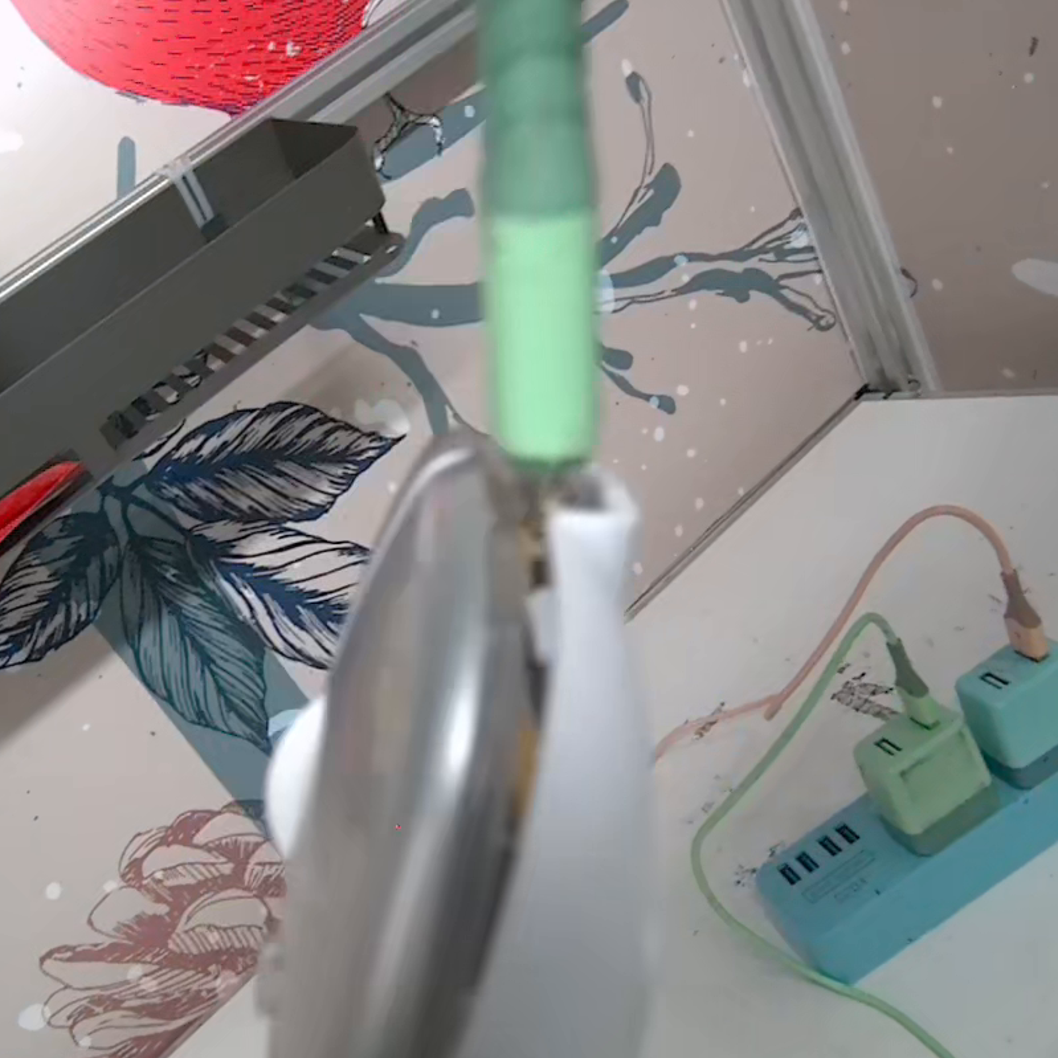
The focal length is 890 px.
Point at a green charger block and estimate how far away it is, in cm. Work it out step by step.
Location: (919, 764)
Edges: (895, 718), (958, 836)
Size in pixels = √((958 − 895)² + (836 − 718)²) = 134 px
True size ≈ 5.4 cm
Distance from the camera = focal length × true size / size in pixels = 890 × 5.4 / 134 = 35.9 cm
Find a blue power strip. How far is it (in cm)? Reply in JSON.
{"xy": [857, 897], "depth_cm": 37.6}
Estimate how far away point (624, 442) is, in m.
0.733
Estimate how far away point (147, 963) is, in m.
0.641
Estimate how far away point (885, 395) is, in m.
0.795
